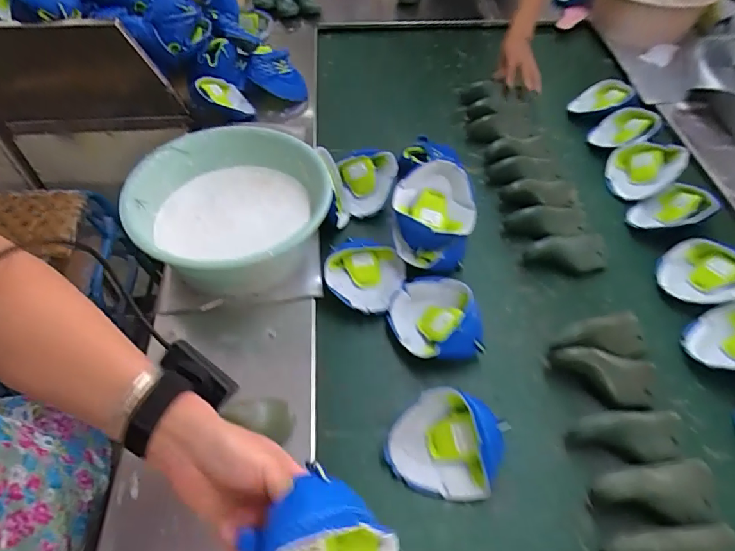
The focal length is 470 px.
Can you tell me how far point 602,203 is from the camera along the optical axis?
92.0 cm

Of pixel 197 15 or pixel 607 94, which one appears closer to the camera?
pixel 197 15

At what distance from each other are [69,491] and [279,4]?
1258mm

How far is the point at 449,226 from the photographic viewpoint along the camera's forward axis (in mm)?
766

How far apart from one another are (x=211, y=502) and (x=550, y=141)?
37.61 inches

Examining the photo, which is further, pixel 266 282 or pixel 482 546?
pixel 266 282

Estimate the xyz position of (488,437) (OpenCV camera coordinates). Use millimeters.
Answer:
(148, 199, 578)

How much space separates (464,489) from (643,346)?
34.4 centimetres

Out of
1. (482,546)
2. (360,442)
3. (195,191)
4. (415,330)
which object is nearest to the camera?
(482,546)

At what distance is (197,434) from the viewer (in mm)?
352

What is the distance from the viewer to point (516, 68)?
108.8 centimetres

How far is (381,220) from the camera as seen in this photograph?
0.84m

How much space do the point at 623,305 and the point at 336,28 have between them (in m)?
1.07

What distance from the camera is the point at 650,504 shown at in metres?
0.55

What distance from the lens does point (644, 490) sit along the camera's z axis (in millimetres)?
556

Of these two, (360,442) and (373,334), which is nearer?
(360,442)

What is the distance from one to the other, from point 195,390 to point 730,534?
600 mm

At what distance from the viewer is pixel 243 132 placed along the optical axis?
80.1 centimetres

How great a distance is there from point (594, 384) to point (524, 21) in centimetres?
84.9

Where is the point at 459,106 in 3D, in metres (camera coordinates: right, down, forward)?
(0.224, -0.411, 1.145)

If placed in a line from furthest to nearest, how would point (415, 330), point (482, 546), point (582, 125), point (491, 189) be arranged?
point (582, 125) > point (491, 189) > point (415, 330) > point (482, 546)

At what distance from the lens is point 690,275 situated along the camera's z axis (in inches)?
31.24

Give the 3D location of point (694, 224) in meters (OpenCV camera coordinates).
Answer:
(0.564, -0.088, 0.815)
